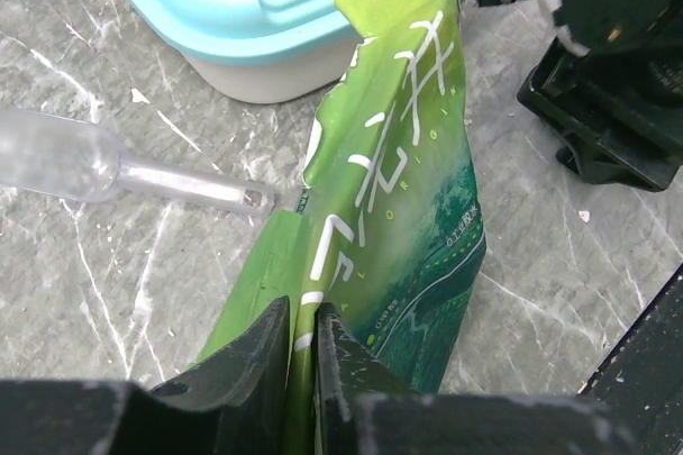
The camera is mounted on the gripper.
the green bag at (x=382, y=240) is the destination; in depth from the camera, the litter box at (x=267, y=44) goes closer
To place the green bag at (x=382, y=240) at the litter box at (x=267, y=44), the robot would have to move it horizontally to the left in the image.
Sliding the green bag at (x=382, y=240) over to the litter box at (x=267, y=44) would move it in the image in this vertical direction: up.
